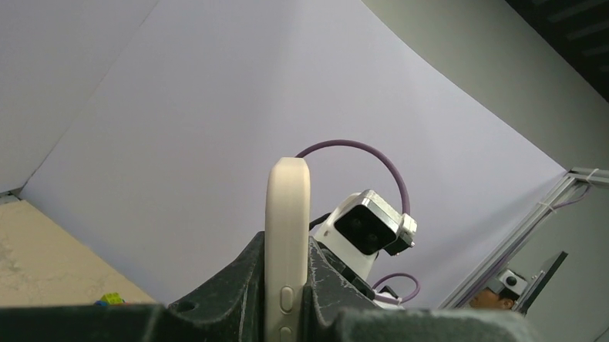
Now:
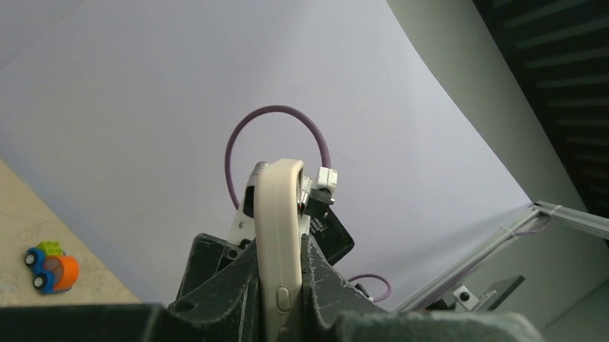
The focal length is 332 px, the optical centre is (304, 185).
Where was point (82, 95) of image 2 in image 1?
[116, 160]
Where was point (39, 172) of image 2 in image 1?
[94, 233]
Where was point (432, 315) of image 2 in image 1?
on the gripper
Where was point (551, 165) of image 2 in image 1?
[604, 117]
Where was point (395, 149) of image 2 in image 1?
[406, 147]
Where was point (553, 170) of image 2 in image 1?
[608, 122]
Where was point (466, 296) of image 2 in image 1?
[512, 281]
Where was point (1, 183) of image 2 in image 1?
[66, 250]
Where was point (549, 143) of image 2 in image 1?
[596, 95]
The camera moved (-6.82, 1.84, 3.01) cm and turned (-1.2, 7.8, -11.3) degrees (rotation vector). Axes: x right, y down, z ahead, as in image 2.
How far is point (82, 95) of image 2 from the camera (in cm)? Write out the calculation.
Match in image 1: (116, 160)
Lens distortion: small
Without the rotation = (116, 160) rotated by (1.2, -7.8, 11.3) degrees = (61, 106)
Disparity in x = 61 - 82 = -21 px
Pixels from centre = 61 - 304 = -243 px
Depth = (focal length * move right - pixels from centre * move ahead) / disparity = (332 * (-6.82) - (-243) * 3.01) / (-21) = (-2264.24 - (-731.43)) / (-21) = -1532.81 / (-21) = 73.0 cm
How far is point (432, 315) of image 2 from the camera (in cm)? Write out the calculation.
Match in image 1: it moves with the camera, so can't triangulate
Depth by eye: about 3.4 cm
